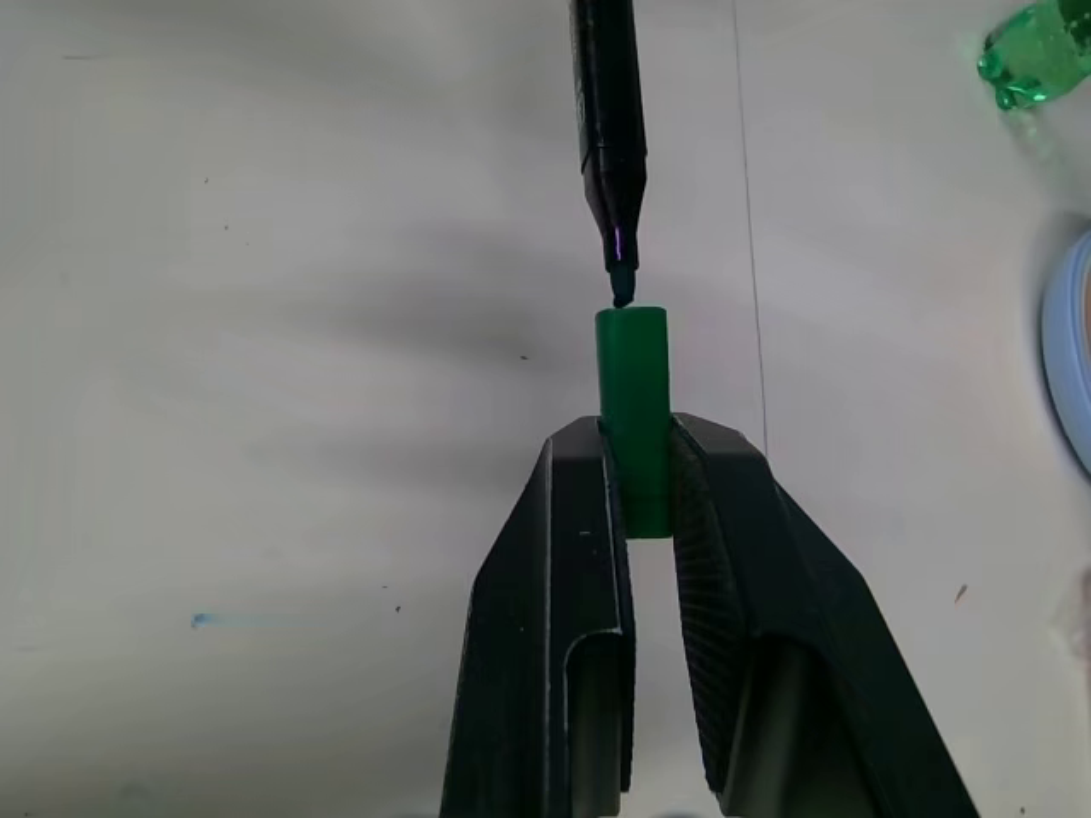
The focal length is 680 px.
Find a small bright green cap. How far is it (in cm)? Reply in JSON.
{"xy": [631, 365], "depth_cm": 9.6}
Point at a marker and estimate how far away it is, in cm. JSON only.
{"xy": [611, 101], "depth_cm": 11.3}
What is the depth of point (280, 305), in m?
0.194
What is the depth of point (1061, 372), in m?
0.383
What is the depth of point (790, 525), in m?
0.069
